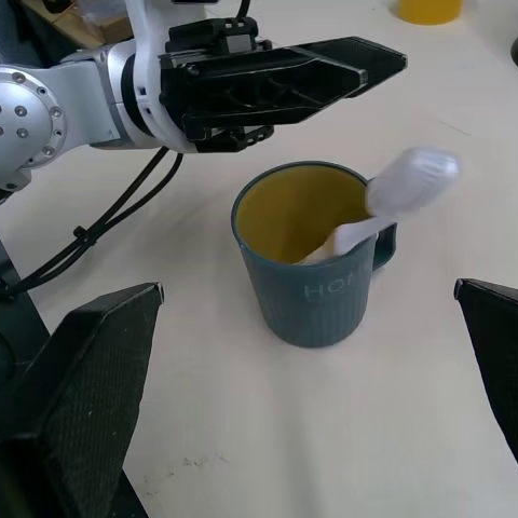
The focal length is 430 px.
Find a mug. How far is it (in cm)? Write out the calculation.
Location: (288, 210)
Edge pixels: (291, 164), (351, 332)
Span in pixels = √((351 − 291)² + (332 − 164)²) = 178 px
Actual span ≈ 10.9 cm
Depth = focal length × actual span ÷ span in pixels = 430 × 10.9 ÷ 178 = 26.3 cm
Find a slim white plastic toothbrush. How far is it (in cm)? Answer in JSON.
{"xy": [422, 173], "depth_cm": 17.0}
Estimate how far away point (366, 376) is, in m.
0.260
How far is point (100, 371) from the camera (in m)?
0.069
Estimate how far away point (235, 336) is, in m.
0.287
